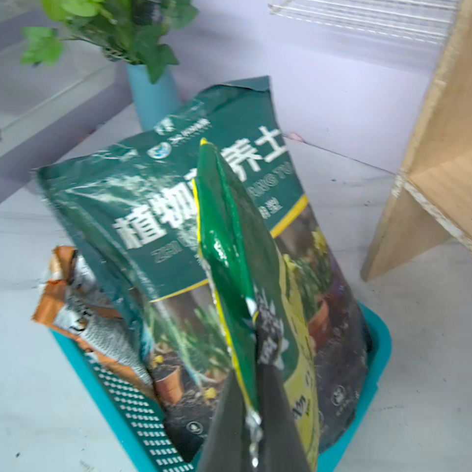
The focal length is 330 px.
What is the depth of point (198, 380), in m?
0.254
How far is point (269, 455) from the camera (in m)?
0.063
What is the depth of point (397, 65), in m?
0.539
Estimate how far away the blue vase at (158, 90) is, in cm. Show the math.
Physical size ≈ 7.8 cm
Edge pixels: (133, 98), (175, 85)
Size in the image = √((175 - 133)² + (98 - 85)²) = 44 px
Distance = focal length × physical size / size in the image = 330 × 7.8 / 44 = 58.5 cm
